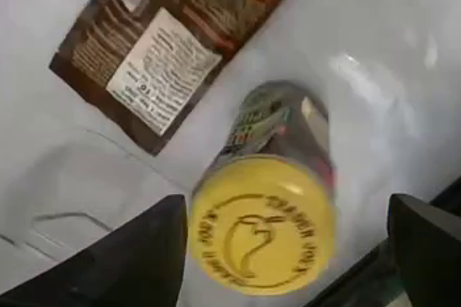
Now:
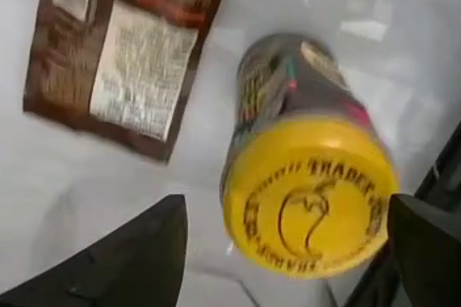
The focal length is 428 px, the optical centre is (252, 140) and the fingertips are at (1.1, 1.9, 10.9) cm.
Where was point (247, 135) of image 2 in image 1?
[230, 157]
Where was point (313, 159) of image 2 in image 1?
[274, 196]
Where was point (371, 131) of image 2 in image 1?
[329, 192]
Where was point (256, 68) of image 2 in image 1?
[259, 104]
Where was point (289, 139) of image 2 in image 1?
[261, 173]
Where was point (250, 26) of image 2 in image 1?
[268, 67]
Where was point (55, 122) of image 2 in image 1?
[71, 87]
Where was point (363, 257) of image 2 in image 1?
[286, 290]
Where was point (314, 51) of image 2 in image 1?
[312, 109]
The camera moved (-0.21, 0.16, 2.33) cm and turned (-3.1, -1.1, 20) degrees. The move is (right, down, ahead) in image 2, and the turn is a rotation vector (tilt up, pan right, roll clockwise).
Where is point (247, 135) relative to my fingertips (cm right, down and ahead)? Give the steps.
In image 1: (230, 157)
Lens distortion: small
Corrected for the turn = (230, 157) rotated by (3.1, 1.1, -20) degrees = (241, 139)
Parallax in x = 241 − 247 = -6 px, too small to triangulate
Depth ≈ 11.8 cm
Right of the camera = (x − centre x) × depth / focal length = (247 − 252) × 11.8 / 428 = -0.1 cm
Down from the camera = (y − centre y) × depth / focal length = (135 − 140) × 11.8 / 428 = -0.1 cm
Offset = (right, down, depth) − fingertips = (-0.1, -0.1, 11.8) − (1.1, 1.9, 10.9) = (-1.2, -2.0, 0.9) cm
Would the fingertips close on that exact spot? no
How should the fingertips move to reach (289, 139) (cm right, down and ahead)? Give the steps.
In image 1: (261, 173)
Lens distortion: small
Corrected for the turn = (261, 173) rotated by (3.1, 1.1, -20) degrees = (276, 144)
Parallax in x = 276 − 289 = -13 px
Pixels from centre = 276 − 252 = 24 px
Depth = (focal length × move right − pixels from centre × move ahead) / parallax = (428 × (-0.21) − 24 × 2.33) / (-13) = (-89.88 − 55.92) / (-13) = -145.8 / (-13) = 11.2 cm
Right of the camera = (x − centre x) × depth / focal length = (289 − 252) × 11.2 / 428 = 1.0 cm
Down from the camera = (y − centre y) × depth / focal length = (139 − 140) × 11.2 / 428 = 0.0 cm
Offset = (right, down, depth) − fingertips = (1.0, 0.0, 11.2) − (1.1, 1.9, 10.9) = (-0.1, -1.9, 0.3) cm
Would the fingertips close on that exact spot? maybe
